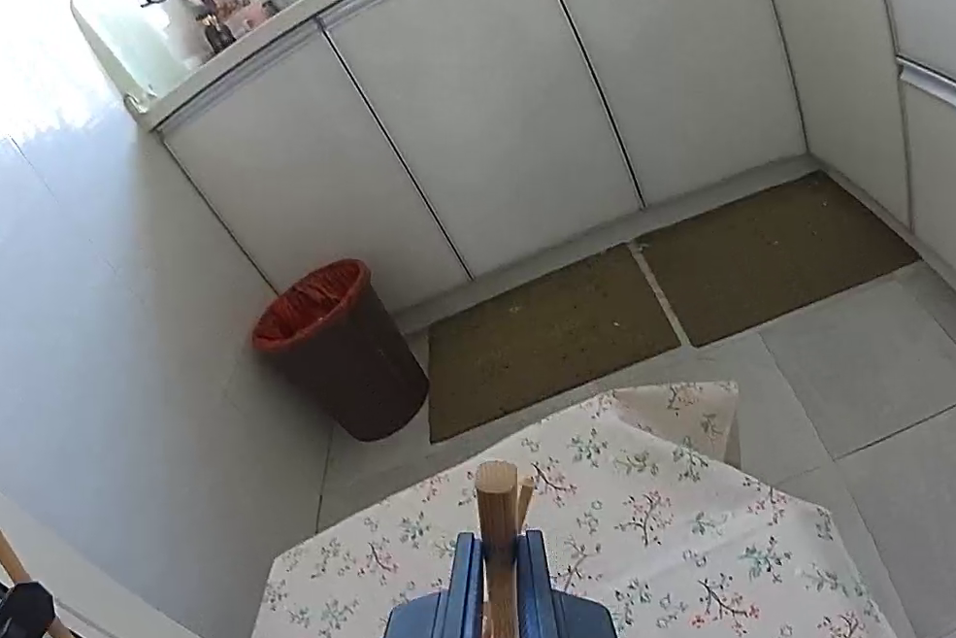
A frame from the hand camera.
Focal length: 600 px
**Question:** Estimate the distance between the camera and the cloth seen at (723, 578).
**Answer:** 45.3 cm.

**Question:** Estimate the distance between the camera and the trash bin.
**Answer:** 101.0 cm.

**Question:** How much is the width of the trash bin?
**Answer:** 22.5 cm.

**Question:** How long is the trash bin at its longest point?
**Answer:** 36.9 cm.

